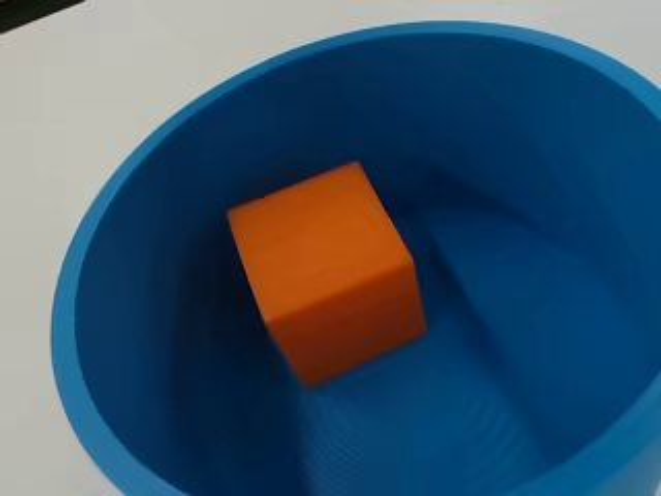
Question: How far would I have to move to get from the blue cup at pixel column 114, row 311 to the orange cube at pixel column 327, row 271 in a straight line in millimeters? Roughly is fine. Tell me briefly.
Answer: Roughly 66 millimetres.

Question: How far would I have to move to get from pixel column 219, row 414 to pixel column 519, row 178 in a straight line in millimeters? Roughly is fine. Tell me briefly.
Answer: Roughly 136 millimetres.

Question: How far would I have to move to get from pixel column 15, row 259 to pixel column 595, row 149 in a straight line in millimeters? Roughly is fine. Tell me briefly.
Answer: Roughly 295 millimetres.

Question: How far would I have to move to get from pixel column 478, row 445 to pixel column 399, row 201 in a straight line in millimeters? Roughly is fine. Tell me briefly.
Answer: Roughly 101 millimetres.

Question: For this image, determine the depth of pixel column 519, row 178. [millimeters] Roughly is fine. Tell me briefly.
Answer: I'd say 229 millimetres.

